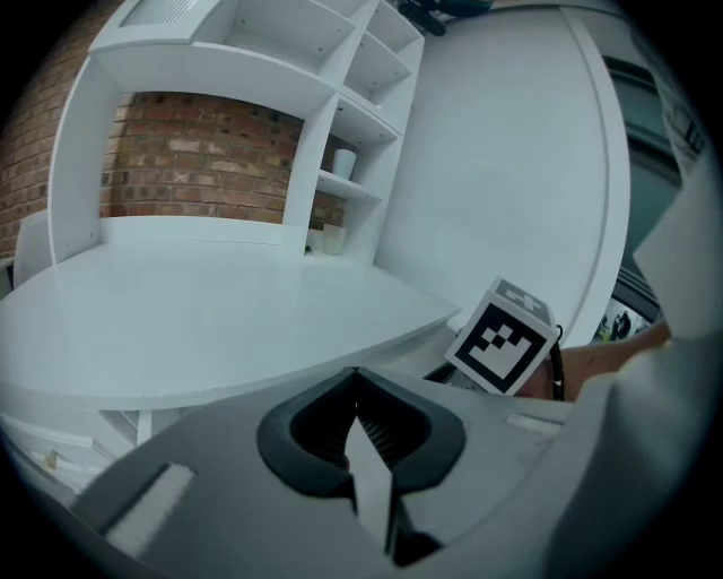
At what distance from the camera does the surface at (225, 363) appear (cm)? 11.1
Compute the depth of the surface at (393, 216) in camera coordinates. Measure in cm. 96.5
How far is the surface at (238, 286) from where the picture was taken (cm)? 23.8
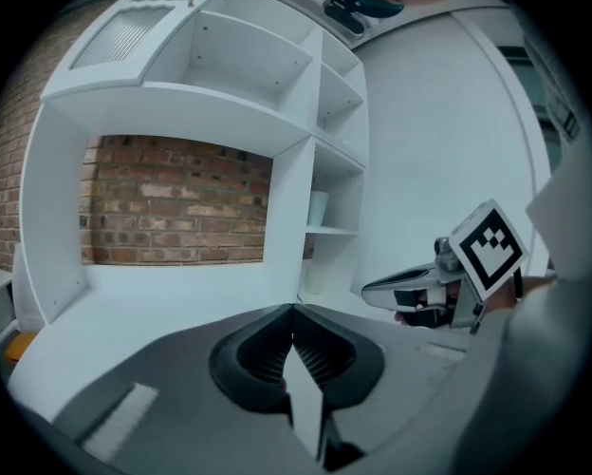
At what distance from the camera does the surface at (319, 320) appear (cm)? 7.9
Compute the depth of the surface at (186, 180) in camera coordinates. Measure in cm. 42.5
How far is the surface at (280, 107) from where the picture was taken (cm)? 43.9
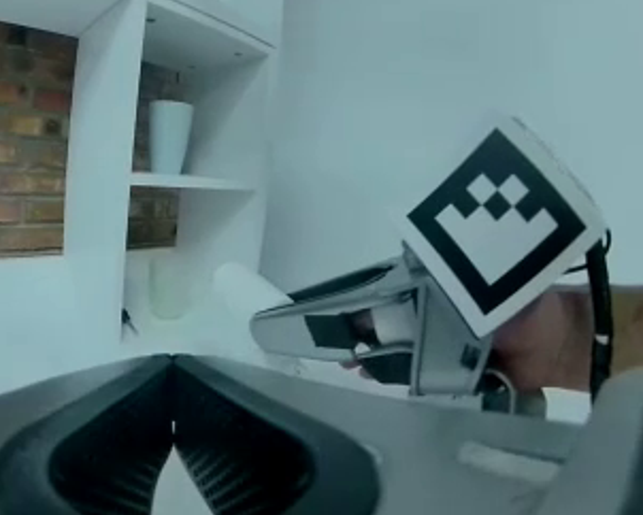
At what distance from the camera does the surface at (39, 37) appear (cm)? 35.1
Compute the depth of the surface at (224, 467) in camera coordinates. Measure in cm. 8.7
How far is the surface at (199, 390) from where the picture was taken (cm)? 9.1
